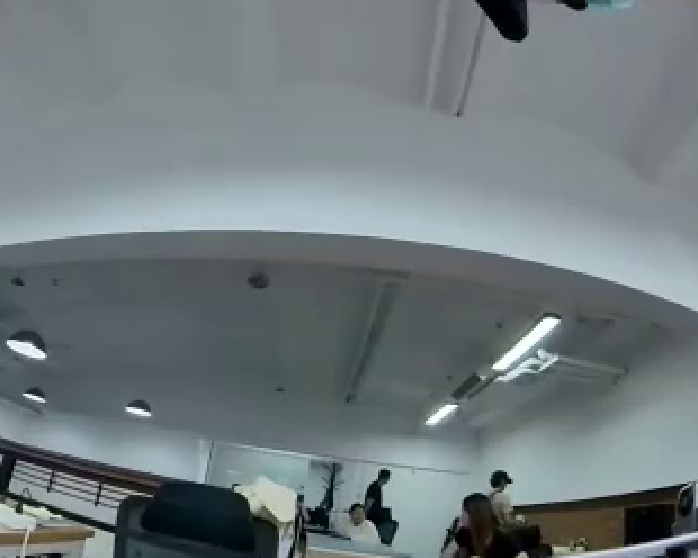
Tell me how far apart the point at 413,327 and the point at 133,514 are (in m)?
4.144

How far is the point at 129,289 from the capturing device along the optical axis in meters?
3.935

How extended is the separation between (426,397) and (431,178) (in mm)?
4951

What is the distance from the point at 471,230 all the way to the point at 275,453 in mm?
5380

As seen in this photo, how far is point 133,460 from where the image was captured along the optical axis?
188.83 inches

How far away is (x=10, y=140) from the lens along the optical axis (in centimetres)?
231.0

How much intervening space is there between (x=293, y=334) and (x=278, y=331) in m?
0.231

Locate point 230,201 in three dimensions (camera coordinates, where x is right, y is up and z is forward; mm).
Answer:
(-584, 421, 1734)

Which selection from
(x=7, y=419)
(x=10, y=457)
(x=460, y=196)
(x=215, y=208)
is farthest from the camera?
(x=7, y=419)

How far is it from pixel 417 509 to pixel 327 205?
5830 millimetres

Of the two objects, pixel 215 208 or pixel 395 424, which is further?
pixel 395 424

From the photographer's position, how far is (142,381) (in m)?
5.698

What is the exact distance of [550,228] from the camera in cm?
183.3

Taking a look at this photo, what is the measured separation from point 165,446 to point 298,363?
304.2cm

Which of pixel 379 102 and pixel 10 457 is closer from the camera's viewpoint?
pixel 10 457

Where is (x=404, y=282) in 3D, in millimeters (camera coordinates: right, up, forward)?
(607, -29, 3925)

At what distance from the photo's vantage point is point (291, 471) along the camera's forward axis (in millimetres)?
5311

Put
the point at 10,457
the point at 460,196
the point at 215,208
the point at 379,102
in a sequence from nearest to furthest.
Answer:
the point at 10,457 < the point at 215,208 < the point at 460,196 < the point at 379,102

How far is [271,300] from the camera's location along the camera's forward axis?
426.0 centimetres

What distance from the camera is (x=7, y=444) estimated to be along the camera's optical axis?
33.46 inches

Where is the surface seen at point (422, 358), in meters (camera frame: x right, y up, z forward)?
(1.121, -1.149, 5.111)

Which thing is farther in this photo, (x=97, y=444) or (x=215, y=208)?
(x=97, y=444)

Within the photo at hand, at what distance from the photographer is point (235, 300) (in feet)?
13.892
